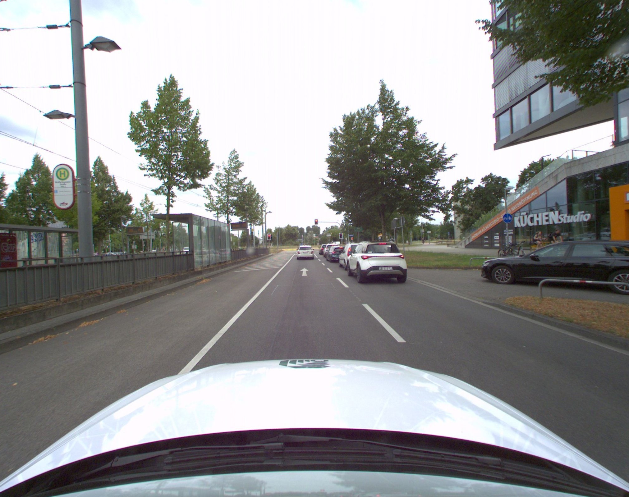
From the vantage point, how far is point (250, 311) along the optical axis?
683 centimetres

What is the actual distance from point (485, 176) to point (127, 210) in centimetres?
7663

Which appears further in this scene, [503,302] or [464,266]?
[464,266]

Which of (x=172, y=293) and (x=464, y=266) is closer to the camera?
(x=172, y=293)

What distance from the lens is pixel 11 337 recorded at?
4538mm

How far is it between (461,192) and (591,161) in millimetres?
61369

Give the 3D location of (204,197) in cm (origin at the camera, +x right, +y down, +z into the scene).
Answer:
(-838, -377, 2227)

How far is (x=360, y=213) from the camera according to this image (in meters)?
29.9

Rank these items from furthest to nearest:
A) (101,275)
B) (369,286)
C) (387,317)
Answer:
(369,286) > (101,275) > (387,317)

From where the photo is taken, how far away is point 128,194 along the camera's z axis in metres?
42.3

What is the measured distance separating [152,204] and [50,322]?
29.9m

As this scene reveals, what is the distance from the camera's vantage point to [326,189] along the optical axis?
81.5 ft

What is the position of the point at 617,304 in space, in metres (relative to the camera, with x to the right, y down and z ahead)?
(6.32, 1.15, 6.66)

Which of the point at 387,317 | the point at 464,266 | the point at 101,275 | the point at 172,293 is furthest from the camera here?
the point at 464,266

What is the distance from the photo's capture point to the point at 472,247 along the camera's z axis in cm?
3692

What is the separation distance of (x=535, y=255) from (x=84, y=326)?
484 inches

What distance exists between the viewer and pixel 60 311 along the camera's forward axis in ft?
19.8

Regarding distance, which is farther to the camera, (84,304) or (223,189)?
(223,189)

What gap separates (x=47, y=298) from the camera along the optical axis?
588cm

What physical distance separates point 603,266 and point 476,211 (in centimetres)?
7213

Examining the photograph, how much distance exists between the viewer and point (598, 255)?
894 cm

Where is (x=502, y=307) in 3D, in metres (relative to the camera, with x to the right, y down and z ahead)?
(4.25, 1.32, 7.11)

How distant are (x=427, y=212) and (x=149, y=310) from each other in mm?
19920
